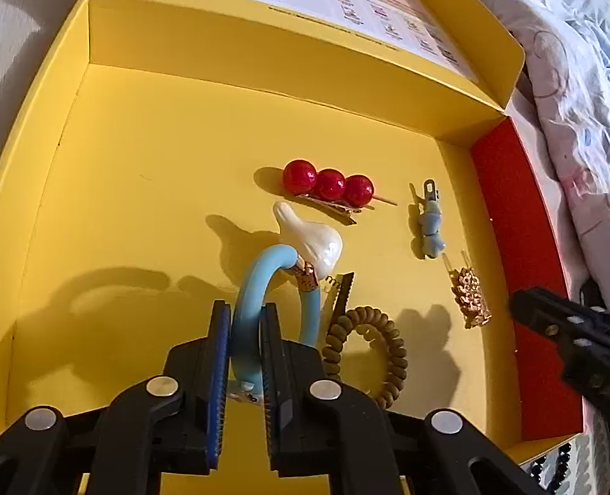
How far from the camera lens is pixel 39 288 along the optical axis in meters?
0.150

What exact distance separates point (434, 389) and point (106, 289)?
187mm

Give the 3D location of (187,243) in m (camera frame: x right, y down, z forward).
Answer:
(-0.057, -0.002, 0.188)

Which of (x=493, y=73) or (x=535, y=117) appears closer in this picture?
(x=493, y=73)

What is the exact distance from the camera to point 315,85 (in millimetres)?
250

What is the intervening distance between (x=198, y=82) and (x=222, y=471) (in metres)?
0.225

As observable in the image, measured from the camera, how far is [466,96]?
10.56 inches

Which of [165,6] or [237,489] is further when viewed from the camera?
[165,6]

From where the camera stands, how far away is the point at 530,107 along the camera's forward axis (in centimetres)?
42.1

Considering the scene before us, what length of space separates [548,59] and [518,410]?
40.6 centimetres

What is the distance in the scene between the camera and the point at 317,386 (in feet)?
0.267

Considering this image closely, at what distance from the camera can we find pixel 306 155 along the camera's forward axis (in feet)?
0.789

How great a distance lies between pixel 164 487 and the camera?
0.465 feet

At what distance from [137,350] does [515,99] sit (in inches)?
18.75

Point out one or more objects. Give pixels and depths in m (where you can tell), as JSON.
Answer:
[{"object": "yellow tray", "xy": [34, 208], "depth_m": 0.155}, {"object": "blue ring", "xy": [266, 274]}]

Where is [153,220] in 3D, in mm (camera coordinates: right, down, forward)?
(-75, -13, 185)

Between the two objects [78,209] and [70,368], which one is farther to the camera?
[78,209]

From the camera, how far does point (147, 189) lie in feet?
0.624
